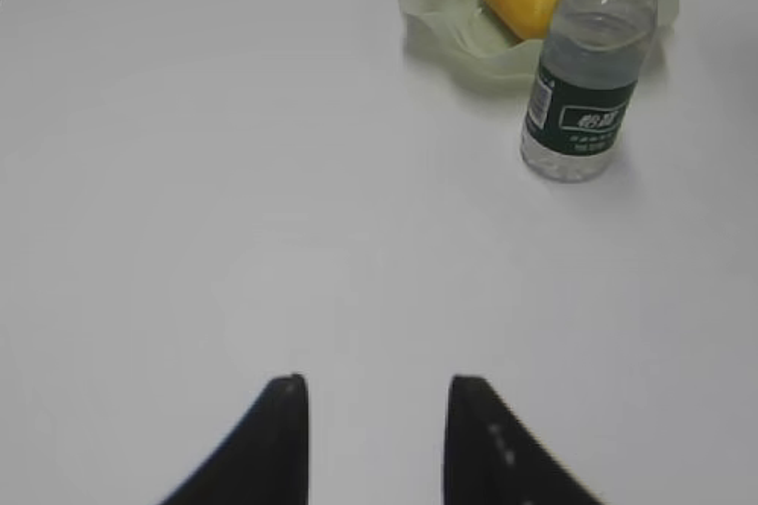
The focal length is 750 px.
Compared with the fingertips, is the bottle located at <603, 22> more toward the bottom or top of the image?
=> top
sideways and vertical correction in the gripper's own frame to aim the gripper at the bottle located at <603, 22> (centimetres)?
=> right by 12.5; up by 3.6
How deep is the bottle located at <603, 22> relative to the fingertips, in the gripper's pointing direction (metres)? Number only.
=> 0.313
